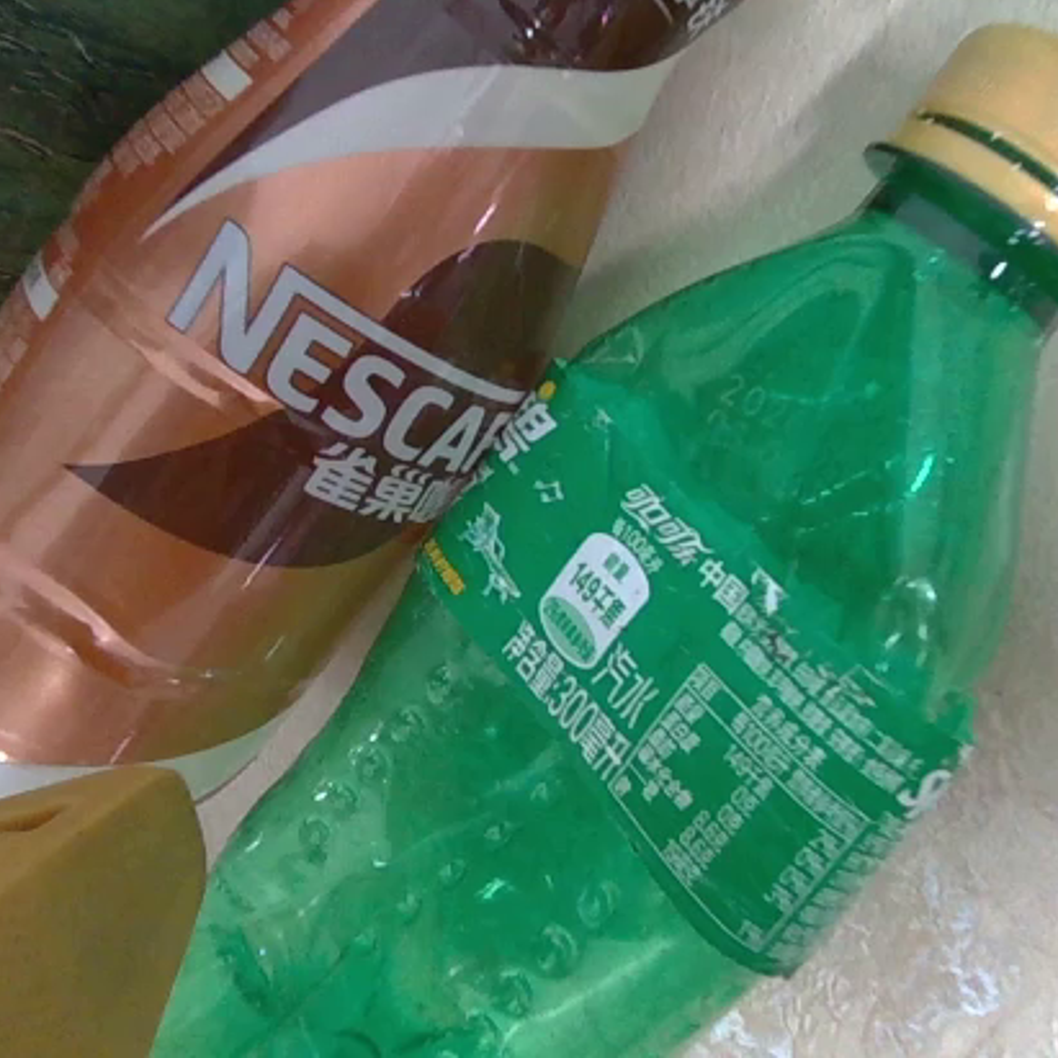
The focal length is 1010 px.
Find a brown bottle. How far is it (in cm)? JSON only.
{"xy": [274, 335], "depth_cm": 10.5}
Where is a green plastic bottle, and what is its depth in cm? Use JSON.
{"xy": [657, 698], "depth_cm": 10.3}
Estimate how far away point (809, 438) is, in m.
0.105
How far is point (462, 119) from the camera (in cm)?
10.8
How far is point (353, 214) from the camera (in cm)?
10.5
